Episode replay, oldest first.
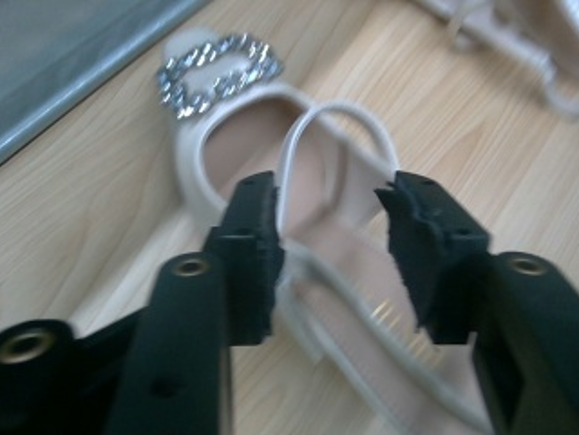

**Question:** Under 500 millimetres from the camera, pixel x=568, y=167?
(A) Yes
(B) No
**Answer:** (A)

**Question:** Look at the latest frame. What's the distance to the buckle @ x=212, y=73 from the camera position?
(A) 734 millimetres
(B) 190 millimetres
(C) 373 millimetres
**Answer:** (B)

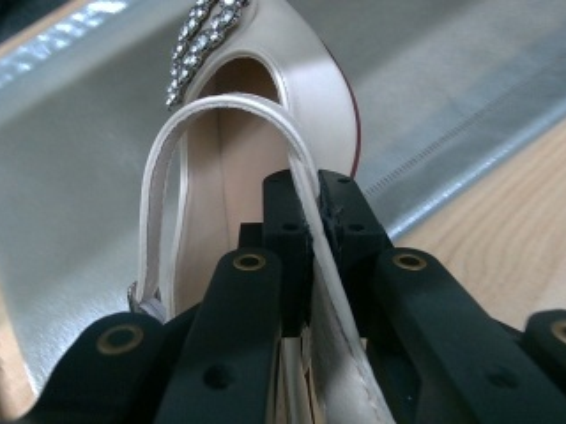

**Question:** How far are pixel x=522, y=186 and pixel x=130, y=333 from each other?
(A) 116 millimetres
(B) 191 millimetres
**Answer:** (B)

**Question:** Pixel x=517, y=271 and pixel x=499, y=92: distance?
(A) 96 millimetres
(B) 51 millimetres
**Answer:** (A)

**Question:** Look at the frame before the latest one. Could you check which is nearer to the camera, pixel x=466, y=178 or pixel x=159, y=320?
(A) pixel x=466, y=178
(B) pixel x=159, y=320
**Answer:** (B)

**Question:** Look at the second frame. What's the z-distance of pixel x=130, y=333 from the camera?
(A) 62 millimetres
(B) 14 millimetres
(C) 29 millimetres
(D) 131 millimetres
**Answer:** (A)

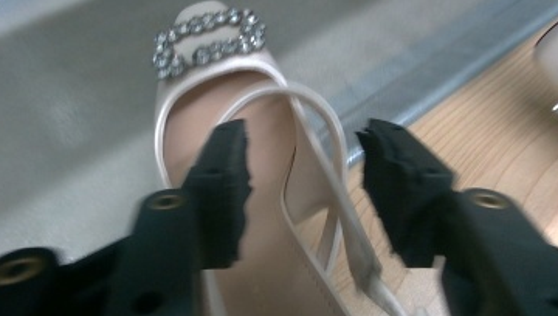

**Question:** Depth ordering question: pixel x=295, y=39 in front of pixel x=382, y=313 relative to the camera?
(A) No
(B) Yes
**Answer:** (A)

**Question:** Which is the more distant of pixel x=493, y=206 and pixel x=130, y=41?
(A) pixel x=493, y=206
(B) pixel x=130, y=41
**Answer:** (B)

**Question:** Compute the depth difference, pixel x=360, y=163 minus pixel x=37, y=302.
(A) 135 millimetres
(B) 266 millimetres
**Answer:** (A)

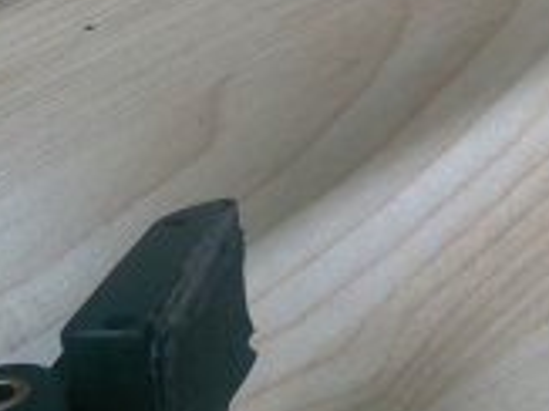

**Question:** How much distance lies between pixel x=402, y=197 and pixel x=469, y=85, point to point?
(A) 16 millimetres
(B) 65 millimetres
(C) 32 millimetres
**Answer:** (C)

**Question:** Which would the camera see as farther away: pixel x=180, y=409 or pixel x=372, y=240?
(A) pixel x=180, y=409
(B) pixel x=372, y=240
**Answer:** (B)

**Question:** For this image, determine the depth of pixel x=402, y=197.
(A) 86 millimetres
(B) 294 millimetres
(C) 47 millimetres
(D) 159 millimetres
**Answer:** (D)

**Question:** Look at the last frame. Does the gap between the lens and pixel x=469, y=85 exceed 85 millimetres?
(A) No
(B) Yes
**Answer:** (B)

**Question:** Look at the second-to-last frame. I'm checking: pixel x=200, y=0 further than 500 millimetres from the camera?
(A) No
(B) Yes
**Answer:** (A)

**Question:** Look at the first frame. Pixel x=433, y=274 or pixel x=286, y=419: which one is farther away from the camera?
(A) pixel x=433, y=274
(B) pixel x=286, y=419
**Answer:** (B)

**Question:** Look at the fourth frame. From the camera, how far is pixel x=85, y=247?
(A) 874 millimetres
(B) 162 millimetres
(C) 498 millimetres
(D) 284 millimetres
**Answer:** (B)

